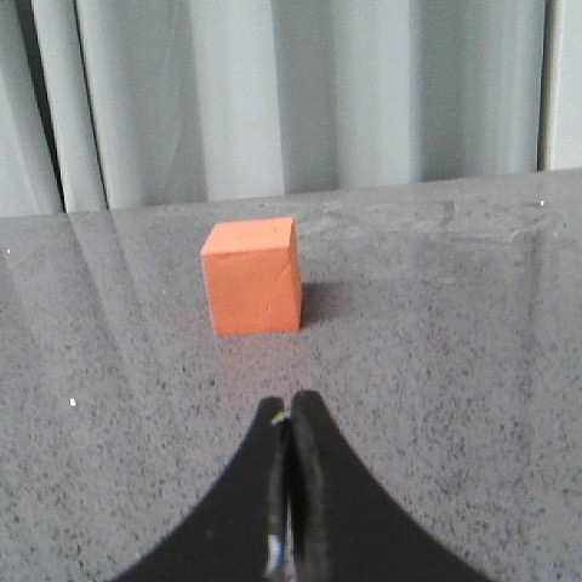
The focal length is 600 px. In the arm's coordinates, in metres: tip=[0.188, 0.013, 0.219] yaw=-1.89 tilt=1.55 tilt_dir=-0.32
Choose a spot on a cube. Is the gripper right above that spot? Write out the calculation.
Cube: pixel (249, 255)
Spot straight below the gripper: below the image
Gap right in the image ≈ -0.036 m
Gap up in the image ≈ 0.270 m
Image right, in the arm's axes = (cos(yaw), sin(yaw)) = (cos(-1.89), sin(-1.89)) = (-0.314, -0.949)
Image up, in the arm's axes = (-sin(yaw), cos(yaw)) = (0.949, -0.314)
Move = gap right × image right + gap up × image up = -0.036 × (-0.314, -0.949) + 0.270 × (0.949, -0.314) = (0.268, -0.051) m
Goal = tip + move = (0.188, 0.013) + (0.268, -0.051) = (0.456, -0.038) m
Distance to move = √(0.268² + (-0.051)²) = 0.273 m
Lined up (within 0.02 m)? 0.273 ≥ 0.02, so no
